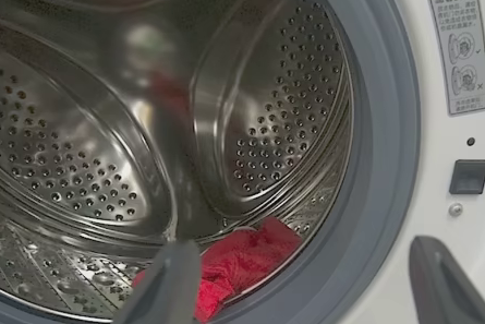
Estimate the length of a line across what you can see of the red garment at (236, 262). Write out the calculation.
True size ≈ 4.4 cm
Edges: (219, 240), (253, 285)
Apparent size = √((253 - 219)² + (285 - 240)²) = 56 px
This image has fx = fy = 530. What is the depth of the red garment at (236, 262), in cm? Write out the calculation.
Distance = focal length × true size / apparent size = 530 × 4.4 / 56 = 41.6 cm
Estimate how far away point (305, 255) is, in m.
0.373
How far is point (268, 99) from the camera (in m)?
0.636
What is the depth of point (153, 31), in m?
0.596
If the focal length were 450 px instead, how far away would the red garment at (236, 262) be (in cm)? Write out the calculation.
Distance = focal length × true size / apparent size = 450 × 4.4 / 56 = 35.4 cm
